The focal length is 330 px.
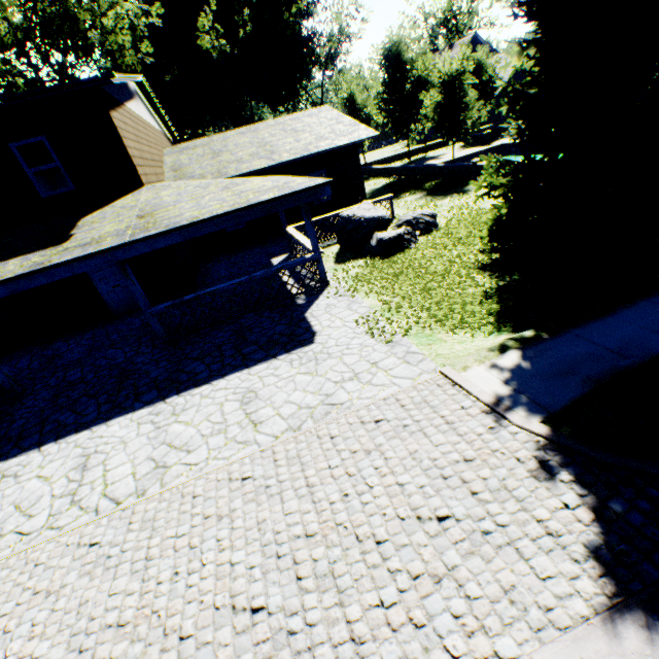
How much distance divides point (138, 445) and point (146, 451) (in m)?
0.33

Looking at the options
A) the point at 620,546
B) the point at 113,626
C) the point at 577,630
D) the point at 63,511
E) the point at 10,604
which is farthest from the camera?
the point at 63,511

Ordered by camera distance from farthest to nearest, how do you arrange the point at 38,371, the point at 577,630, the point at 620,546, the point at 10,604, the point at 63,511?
1. the point at 38,371
2. the point at 63,511
3. the point at 10,604
4. the point at 620,546
5. the point at 577,630

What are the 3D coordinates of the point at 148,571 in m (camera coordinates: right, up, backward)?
(-2.13, -2.86, -3.89)

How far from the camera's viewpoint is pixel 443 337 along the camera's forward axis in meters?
6.55

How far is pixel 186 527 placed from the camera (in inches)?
169

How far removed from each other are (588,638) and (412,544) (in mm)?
1468

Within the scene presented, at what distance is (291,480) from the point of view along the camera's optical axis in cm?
452

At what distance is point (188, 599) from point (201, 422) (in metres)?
2.97

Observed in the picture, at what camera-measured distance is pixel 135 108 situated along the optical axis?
607 inches

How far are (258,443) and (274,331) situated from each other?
3.72 meters

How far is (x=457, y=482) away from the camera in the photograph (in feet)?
12.8

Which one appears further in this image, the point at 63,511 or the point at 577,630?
the point at 63,511

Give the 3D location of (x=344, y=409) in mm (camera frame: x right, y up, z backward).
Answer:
(249, -1330, -5492)

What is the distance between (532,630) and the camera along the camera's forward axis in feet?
8.89

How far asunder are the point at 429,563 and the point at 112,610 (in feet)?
11.4

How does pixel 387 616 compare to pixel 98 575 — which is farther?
pixel 98 575

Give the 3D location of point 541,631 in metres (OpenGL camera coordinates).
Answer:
(1.73, -2.47, -2.70)

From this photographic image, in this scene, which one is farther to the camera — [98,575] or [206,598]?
[98,575]

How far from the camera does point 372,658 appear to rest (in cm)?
281

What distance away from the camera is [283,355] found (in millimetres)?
7406

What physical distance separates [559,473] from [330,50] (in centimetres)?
5481

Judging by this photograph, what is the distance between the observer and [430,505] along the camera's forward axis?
3.76m
